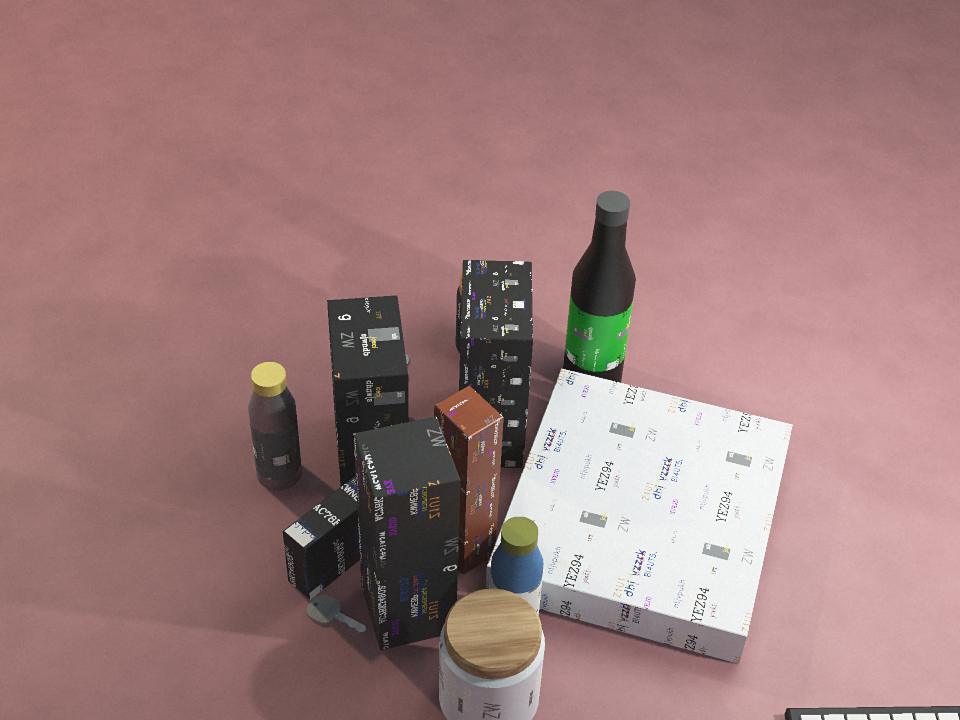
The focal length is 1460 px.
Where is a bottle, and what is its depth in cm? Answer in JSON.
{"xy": [602, 295], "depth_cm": 135.7}
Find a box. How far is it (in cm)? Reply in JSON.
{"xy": [366, 371], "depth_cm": 125.8}
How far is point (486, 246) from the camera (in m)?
1.61
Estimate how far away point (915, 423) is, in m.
1.45
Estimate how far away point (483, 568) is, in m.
1.31
